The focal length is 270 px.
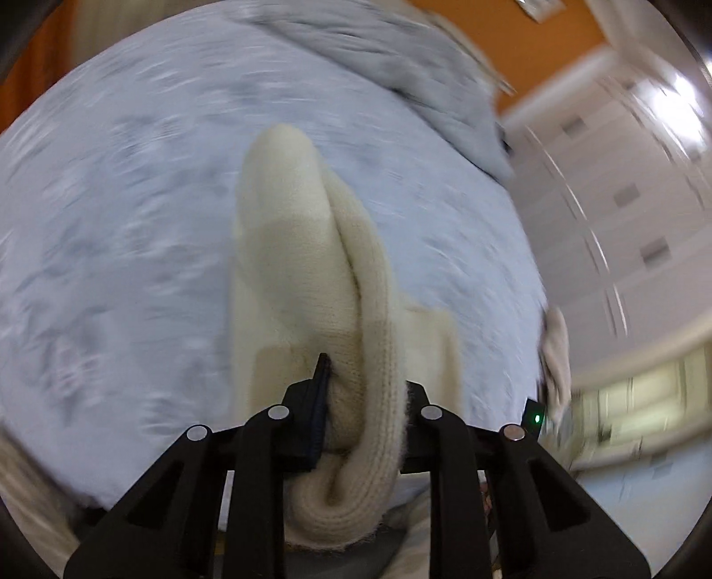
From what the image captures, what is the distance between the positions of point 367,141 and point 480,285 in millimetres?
438

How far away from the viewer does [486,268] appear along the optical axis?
682mm

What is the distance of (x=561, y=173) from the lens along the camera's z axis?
4.987ft

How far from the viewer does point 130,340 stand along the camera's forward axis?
0.193m

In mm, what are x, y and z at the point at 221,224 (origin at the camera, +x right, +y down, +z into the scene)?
(-160, -79, 295)

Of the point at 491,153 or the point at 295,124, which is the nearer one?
the point at 295,124

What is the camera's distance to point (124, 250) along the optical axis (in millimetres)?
212

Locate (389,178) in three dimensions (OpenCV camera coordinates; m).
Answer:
(0.074, -0.242, 0.558)

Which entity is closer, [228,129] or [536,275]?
[228,129]

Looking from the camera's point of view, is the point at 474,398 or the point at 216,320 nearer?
the point at 216,320

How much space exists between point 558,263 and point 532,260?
70.3 cm

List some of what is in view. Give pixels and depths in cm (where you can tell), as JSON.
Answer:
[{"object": "cream knit garment", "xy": [289, 249]}, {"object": "grey garment", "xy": [400, 58], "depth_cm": 80.4}, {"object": "pale blue bedsheet", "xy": [111, 222]}, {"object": "orange wall", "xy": [511, 35]}]

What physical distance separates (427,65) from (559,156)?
1.343 m

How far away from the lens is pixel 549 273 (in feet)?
5.089

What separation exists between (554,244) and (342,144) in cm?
176.0

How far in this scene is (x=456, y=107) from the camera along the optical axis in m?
1.041

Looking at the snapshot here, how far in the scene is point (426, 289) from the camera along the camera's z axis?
480 mm

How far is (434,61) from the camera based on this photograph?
1055 mm
